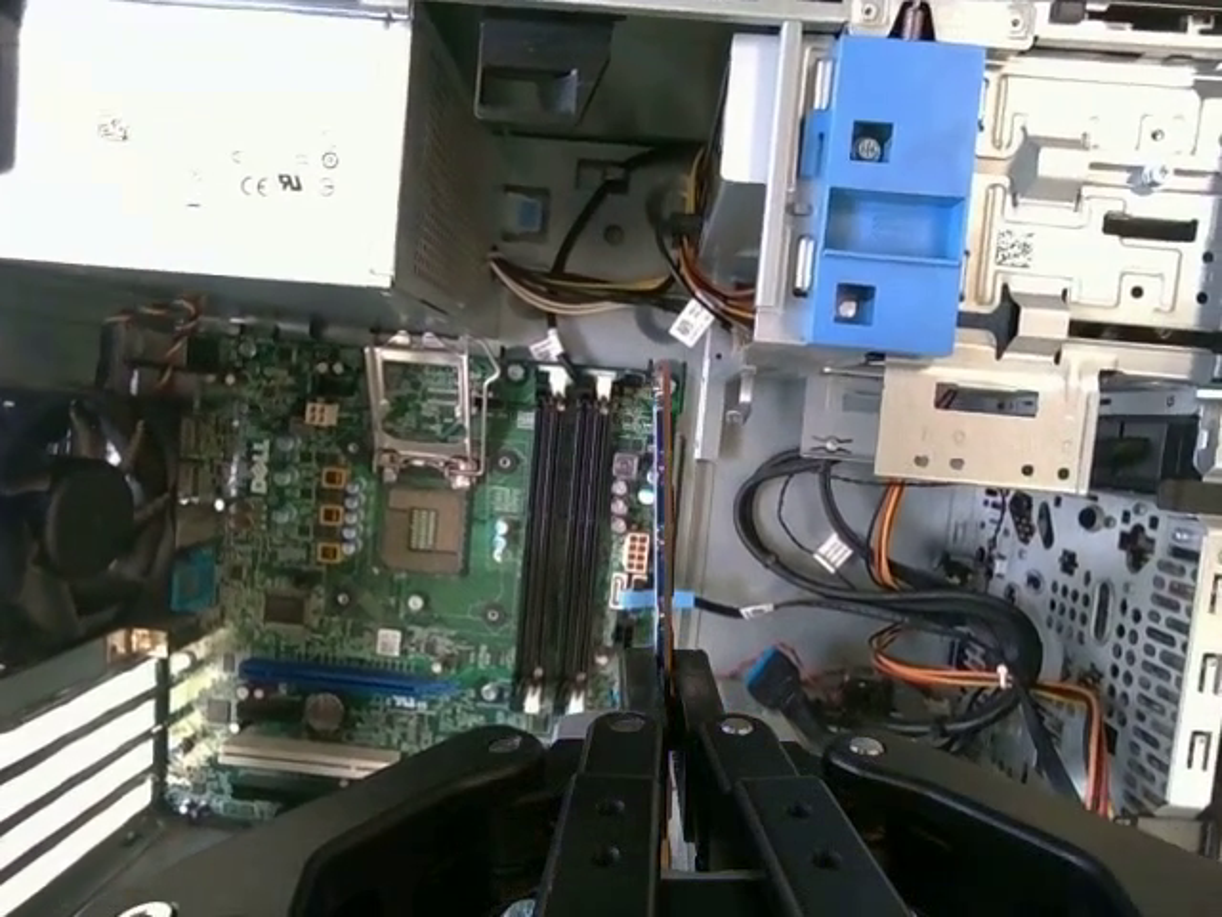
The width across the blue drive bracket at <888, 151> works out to 0.05 meters.
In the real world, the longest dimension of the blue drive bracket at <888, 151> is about 0.08 meters.
